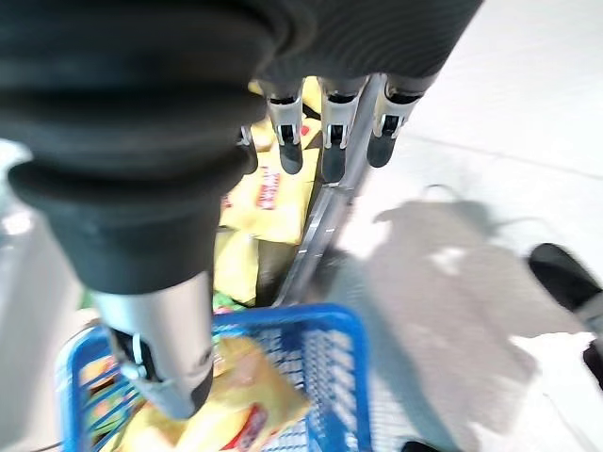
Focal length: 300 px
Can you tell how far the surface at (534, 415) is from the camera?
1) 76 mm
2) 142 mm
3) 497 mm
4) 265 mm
3
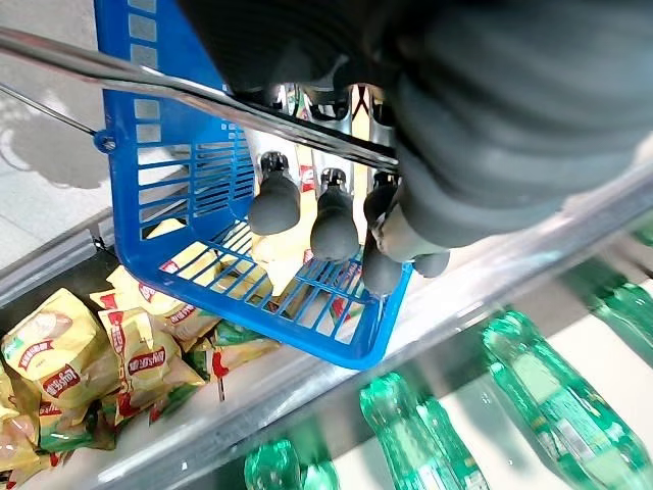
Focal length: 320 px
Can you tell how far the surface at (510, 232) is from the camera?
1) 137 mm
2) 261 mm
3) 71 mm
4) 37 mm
3
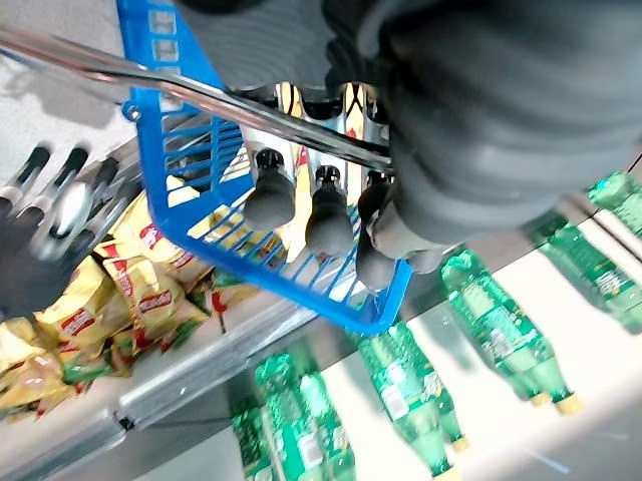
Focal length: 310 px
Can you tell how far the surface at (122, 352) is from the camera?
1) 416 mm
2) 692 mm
2
